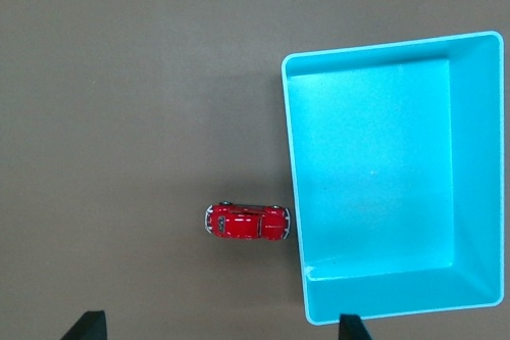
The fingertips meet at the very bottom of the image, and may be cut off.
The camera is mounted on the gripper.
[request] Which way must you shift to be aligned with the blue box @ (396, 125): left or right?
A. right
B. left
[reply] A
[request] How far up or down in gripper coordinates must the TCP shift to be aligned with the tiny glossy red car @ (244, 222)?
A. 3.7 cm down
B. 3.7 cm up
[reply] A
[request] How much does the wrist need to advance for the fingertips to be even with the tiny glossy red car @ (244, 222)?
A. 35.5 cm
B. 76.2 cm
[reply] A
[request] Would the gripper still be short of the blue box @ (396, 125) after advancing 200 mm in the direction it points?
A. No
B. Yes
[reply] B
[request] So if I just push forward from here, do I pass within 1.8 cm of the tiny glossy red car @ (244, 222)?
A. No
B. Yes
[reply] A
